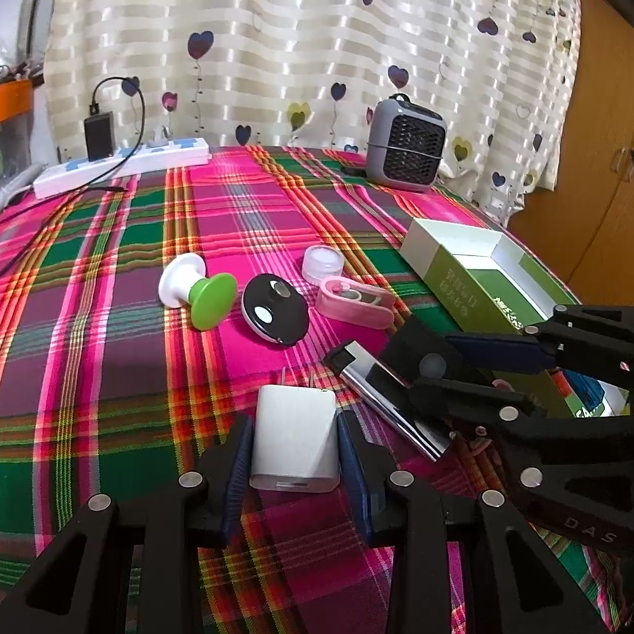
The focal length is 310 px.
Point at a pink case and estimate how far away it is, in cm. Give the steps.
Position in the image: (349, 310)
Endpoints: (318, 293), (391, 310)
Span in pixels = √((391 - 318)² + (310 - 293)²) = 75 px
Real span ≈ 4.4 cm
Distance from the camera = focal length × real span / span in pixels = 310 × 4.4 / 75 = 18.2 cm
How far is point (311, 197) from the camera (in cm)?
31.0
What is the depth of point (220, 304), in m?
0.155
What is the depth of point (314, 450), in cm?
10.7
